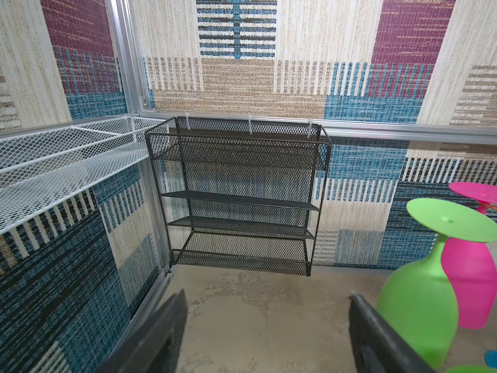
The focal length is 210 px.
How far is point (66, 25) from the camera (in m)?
0.33
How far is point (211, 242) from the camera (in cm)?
59.4
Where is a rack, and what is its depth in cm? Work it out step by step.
Location: (241, 174)
Endpoints: (157, 185), (322, 200)
Span in the image = √((322 - 157)² + (200 - 185)²) = 166 px
Actual span ≈ 44.9 cm
Distance from the camera = focal length × actual span / span in the image = 210 × 44.9 / 166 = 56.8 cm
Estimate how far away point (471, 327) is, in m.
0.28
